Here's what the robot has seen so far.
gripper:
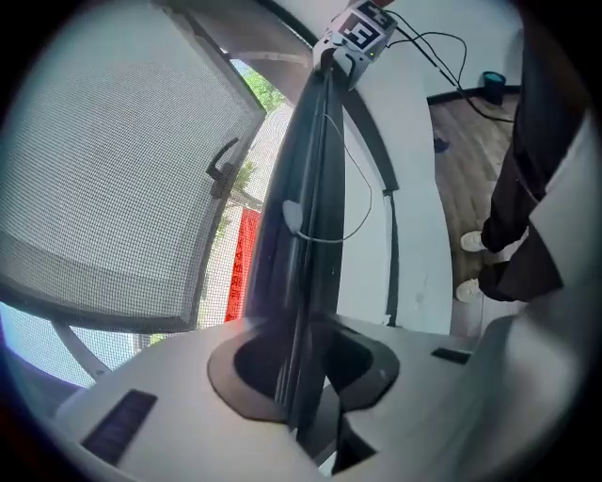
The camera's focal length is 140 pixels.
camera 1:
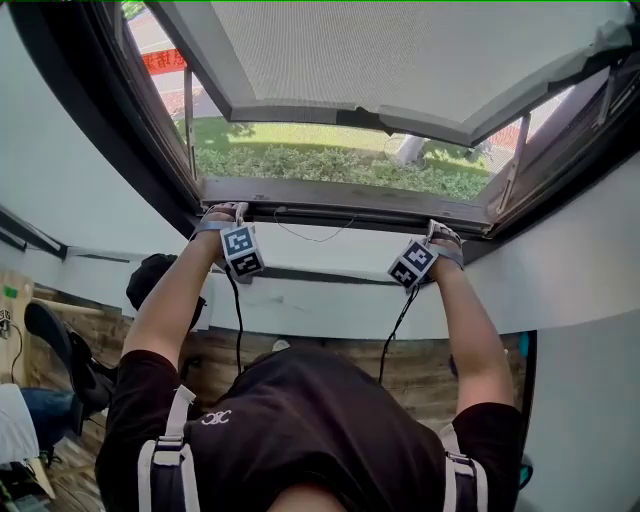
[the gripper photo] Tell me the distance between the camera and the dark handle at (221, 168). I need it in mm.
347 millimeters
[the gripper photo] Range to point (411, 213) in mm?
760 millimeters
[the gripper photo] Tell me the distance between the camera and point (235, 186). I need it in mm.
377 millimeters
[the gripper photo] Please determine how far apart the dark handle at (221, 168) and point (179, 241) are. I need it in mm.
229 millimeters
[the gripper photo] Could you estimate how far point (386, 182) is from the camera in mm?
818 millimeters
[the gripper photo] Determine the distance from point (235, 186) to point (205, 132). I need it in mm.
193 millimeters
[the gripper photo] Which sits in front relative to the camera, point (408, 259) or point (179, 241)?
point (179, 241)
